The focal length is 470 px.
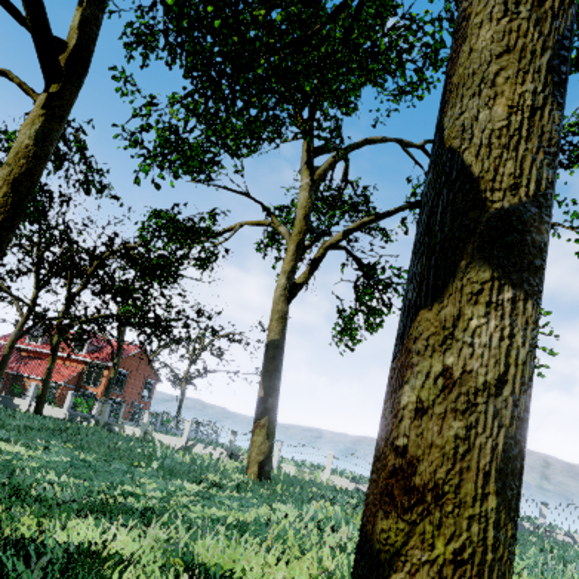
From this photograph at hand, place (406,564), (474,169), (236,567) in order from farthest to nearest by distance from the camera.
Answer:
1. (236,567)
2. (474,169)
3. (406,564)

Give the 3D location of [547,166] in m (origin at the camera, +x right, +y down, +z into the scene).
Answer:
(1.58, -0.73, 3.01)

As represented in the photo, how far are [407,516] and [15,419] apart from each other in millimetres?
25193

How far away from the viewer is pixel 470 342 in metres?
2.68

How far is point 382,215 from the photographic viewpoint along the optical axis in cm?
2360

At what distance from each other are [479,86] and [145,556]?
22.6 ft

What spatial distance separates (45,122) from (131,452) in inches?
612

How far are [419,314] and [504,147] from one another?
111 cm

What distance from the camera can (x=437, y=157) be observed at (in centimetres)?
336

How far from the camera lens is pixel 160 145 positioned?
13.1 metres

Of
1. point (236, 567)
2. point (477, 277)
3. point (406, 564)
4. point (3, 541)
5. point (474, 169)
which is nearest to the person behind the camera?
point (406, 564)

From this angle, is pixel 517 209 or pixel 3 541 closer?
pixel 517 209

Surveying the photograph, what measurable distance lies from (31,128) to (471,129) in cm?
877

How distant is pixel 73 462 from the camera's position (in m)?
15.1

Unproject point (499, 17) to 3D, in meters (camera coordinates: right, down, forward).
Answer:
(1.33, -1.68, 3.24)

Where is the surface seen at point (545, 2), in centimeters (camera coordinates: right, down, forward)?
(160, -175, 321)

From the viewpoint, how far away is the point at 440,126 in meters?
3.46

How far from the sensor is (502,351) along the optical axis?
269 cm

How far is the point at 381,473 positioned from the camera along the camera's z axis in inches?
111

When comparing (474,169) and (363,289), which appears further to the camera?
(363,289)

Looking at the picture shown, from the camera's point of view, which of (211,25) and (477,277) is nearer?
(477,277)

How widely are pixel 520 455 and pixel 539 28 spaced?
2.61 meters

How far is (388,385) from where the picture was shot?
3121 millimetres
